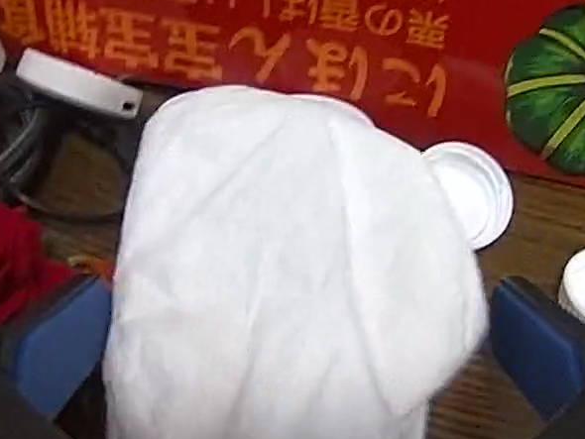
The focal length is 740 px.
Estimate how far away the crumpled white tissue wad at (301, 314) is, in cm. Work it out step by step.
Physical size ≈ 6.4 cm
Endpoints: (113, 281), (480, 346)
Apparent size = √((480 − 113)² + (346 − 281)²) = 373 px
Depth = focal length × physical size ÷ apparent size = 740 × 6.4 ÷ 373 = 12.7 cm
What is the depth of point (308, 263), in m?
0.12
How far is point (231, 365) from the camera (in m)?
0.11
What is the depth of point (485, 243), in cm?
19.0
